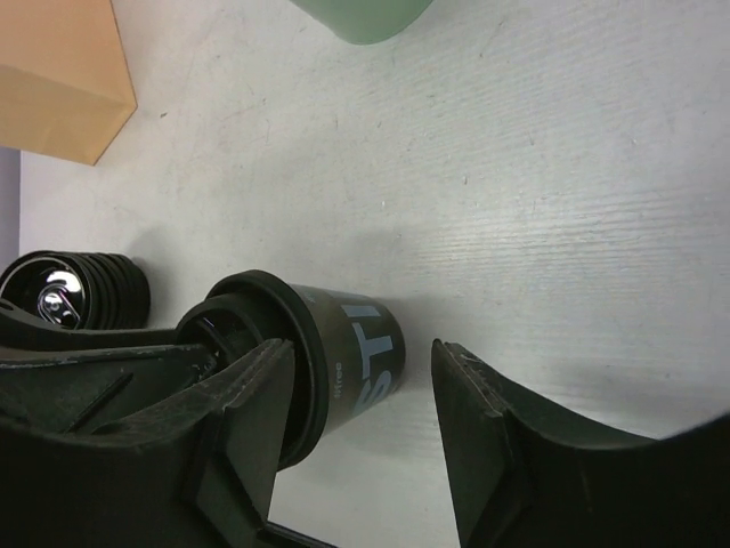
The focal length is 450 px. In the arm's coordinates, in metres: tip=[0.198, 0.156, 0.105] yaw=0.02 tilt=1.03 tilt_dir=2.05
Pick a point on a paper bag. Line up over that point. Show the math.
Paper bag: pixel (66, 94)
Going straight down, the gripper lands at: (478, 309)
Gap right in the picture ≈ -0.388 m
Gap up in the picture ≈ 0.189 m
Picture right, in the arm's axes = (cos(yaw), sin(yaw)) = (cos(0.02), sin(0.02)) = (1.000, 0.020)
Picture up, in the arm's axes = (-sin(yaw), cos(yaw)) = (-0.020, 1.000)
Move = gap right × picture right + gap up × picture up = -0.388 × (1.000, 0.020) + 0.189 × (-0.020, 1.000) = (-0.392, 0.181) m
Goal = tip + move = (0.198, 0.156) + (-0.392, 0.181) = (-0.194, 0.337) m
Distance to move = √((-0.392)² + 0.181²) = 0.432 m
Lined up already (within 0.02 m)? 0.432 ≥ 0.02, so no
